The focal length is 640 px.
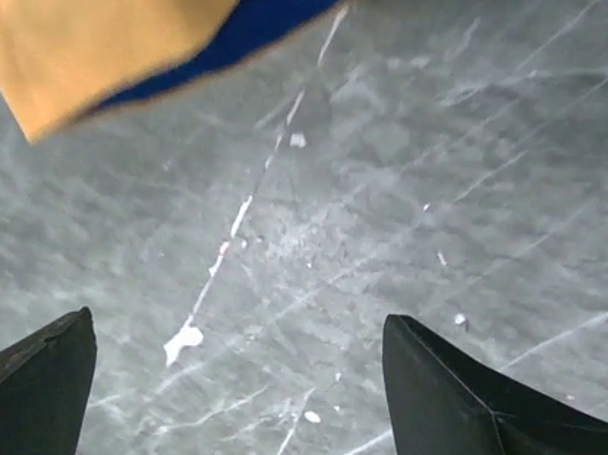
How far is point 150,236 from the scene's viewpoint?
1.135 ft

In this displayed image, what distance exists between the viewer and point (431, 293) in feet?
0.963

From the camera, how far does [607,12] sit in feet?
0.814

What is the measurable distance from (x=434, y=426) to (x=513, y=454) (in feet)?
0.106

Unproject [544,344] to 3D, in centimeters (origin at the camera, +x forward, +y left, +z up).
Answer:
(27.9, -10.3, -5.1)

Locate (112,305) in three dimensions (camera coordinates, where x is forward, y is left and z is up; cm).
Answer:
(36.6, 11.3, -4.6)

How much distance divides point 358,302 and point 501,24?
0.137 meters

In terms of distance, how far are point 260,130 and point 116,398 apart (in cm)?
19.0

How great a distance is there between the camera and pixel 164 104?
1.074 feet

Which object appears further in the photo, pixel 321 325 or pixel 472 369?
pixel 321 325

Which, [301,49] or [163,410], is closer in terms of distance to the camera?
[301,49]

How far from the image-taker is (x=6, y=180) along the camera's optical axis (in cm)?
37.9

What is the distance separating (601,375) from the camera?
27.3 centimetres

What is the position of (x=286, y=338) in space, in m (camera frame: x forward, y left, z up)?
(0.326, 0.010, -0.057)

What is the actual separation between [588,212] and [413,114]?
0.268 feet

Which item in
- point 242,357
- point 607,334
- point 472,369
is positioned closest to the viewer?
point 472,369

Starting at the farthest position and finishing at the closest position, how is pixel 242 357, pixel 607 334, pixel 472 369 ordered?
pixel 242 357 → pixel 607 334 → pixel 472 369

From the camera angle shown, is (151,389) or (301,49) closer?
(301,49)

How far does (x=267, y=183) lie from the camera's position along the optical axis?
31.4 cm

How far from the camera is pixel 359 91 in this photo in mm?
288

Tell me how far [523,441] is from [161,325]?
301mm

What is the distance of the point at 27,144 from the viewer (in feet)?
1.204

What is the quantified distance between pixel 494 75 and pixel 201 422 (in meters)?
0.238
